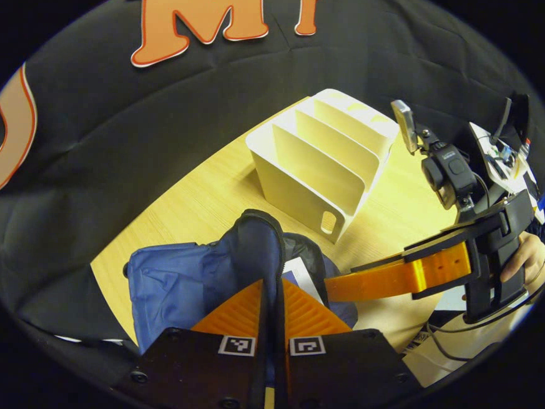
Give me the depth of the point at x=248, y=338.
Close to 6.8 centimeters.
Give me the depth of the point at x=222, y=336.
Close to 6.7 centimeters.
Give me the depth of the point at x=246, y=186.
Close to 53.5 centimeters.
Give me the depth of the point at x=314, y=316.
Close to 9.2 centimeters.
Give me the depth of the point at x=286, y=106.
Close to 74.8 centimeters.
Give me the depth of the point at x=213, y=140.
Close to 56.4 centimeters.
